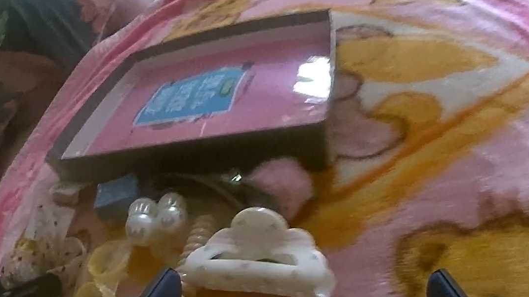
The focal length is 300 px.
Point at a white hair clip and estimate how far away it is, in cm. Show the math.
Pixel: (264, 256)
Endpoints: (255, 291), (265, 208)
Size in pixels = √((265 - 255)² + (291 - 208)²) = 84 px
True size ≈ 4.2 cm
Distance = focal length · true size / size in pixels = 300 · 4.2 / 84 = 15.0 cm
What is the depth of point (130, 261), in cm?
18.1
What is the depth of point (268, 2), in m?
0.494
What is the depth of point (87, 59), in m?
0.471
